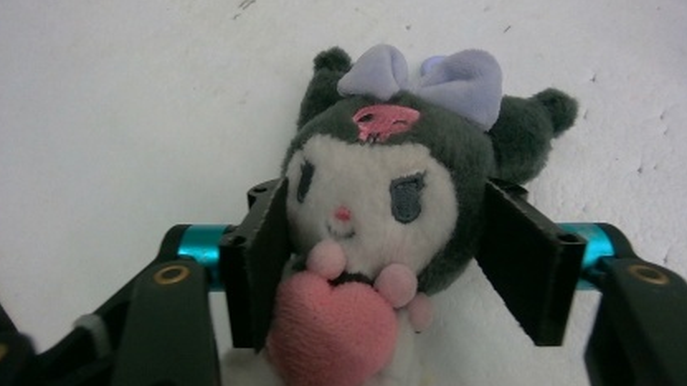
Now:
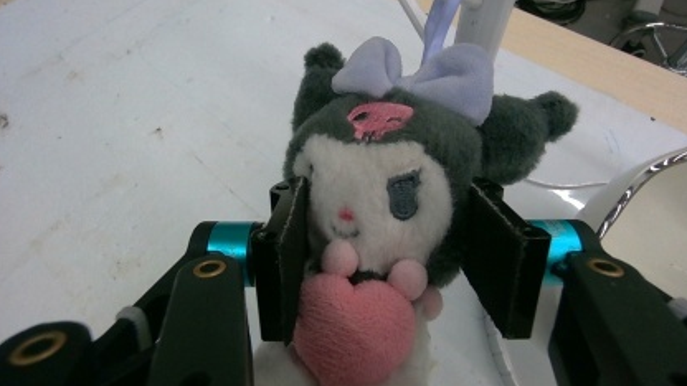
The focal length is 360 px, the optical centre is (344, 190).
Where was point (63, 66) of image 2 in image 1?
out of view
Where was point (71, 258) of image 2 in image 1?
out of view
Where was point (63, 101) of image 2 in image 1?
out of view
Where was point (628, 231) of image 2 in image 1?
out of view
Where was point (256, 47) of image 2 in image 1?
out of view
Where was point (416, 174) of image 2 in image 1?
moved
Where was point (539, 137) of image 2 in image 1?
moved
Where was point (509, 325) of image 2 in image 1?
on the gripper
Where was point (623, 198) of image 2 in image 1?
out of view
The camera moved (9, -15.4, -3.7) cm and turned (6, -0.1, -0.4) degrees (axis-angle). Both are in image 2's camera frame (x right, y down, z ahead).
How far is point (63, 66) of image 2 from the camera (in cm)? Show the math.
Match in image 1: out of view, so can't triangulate
Depth by eye ≈ 34.7 cm
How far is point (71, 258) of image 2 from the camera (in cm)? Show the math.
Match in image 1: out of view, so can't triangulate
Depth by eye ≈ 24.8 cm
